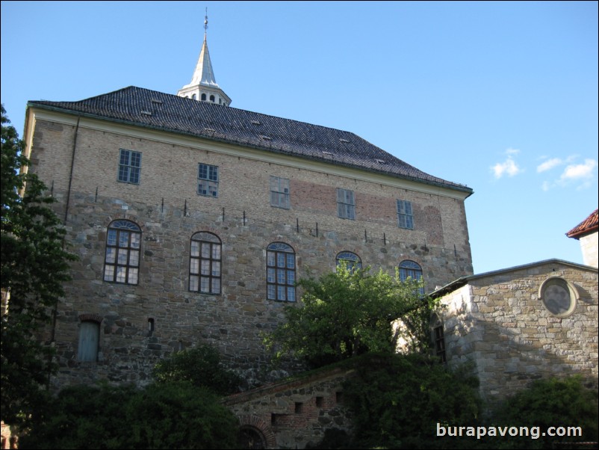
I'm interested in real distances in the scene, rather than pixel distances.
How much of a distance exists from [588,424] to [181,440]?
11.1 m

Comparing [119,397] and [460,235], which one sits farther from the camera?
[460,235]

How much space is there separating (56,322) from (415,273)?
15.3 metres

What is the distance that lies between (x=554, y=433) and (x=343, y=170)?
1530cm

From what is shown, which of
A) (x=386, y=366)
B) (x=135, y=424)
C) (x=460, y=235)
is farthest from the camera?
(x=460, y=235)

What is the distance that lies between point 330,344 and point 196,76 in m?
32.1

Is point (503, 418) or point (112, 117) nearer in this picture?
point (503, 418)

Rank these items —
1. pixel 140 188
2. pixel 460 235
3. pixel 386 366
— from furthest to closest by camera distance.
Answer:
1. pixel 460 235
2. pixel 140 188
3. pixel 386 366

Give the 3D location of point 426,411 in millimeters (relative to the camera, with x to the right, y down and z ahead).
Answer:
(3526, 5191, 18594)

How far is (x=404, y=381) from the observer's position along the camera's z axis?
766 inches

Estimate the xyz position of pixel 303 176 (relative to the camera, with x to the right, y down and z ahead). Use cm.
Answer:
(18, -215, 2936)

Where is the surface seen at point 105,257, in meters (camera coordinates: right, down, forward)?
(-7.01, 1.18, 24.16)

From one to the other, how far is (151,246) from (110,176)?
314cm

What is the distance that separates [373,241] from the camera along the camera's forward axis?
96.8 feet

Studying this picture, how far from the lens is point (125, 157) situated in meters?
26.1

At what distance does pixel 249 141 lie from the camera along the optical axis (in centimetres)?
2875

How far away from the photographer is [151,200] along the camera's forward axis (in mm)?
25875

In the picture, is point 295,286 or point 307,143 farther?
point 307,143

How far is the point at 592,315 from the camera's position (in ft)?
69.1

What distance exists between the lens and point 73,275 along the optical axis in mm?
23219

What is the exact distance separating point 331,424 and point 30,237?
33.0 feet

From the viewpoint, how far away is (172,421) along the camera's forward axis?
16.5m

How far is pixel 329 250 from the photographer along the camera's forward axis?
2844cm
